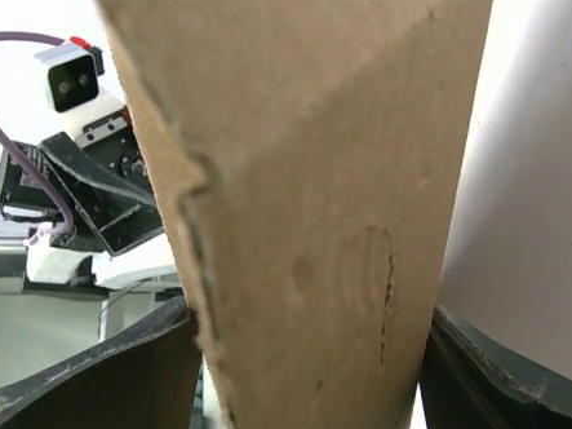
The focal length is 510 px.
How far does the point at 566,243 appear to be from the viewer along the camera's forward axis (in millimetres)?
212

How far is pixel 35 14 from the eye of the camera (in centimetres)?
79.9

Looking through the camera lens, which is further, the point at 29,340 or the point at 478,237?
the point at 29,340

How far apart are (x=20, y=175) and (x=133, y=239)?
0.133 metres

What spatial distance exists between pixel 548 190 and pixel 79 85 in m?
0.359

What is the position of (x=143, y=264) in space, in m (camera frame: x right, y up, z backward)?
(-0.198, -0.070, -0.721)

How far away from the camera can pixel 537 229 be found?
0.232 m

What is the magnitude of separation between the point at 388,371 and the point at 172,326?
1.84 inches

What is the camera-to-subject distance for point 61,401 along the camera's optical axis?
0.230ft

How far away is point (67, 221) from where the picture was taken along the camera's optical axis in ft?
1.662

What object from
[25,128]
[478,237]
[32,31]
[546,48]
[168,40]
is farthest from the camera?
[25,128]

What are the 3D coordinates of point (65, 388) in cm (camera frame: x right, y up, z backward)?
(-3.4, -2.7, -7.8)

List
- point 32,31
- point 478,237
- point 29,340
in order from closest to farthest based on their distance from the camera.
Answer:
point 478,237 → point 32,31 → point 29,340

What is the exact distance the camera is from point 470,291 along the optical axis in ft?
0.949

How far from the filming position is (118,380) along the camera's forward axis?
8.3 cm

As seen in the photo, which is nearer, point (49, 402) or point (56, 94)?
point (49, 402)

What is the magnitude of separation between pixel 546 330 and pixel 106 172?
0.312 meters

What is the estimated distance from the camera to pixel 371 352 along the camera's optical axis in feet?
0.300

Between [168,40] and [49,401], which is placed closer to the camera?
[168,40]

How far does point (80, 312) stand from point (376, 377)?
1.775 m

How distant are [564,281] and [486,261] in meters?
0.063

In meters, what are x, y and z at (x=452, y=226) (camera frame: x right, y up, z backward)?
(0.105, -0.008, -0.314)

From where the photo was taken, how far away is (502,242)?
0.259 metres
